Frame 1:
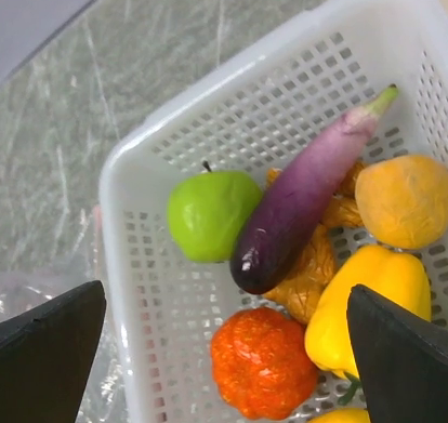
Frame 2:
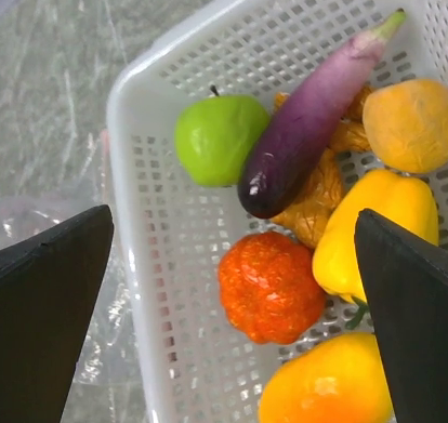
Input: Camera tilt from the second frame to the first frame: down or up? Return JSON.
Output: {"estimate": "up"}
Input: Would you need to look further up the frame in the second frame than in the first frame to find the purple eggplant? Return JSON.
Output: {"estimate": "yes"}
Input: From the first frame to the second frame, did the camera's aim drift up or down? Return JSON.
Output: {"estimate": "down"}
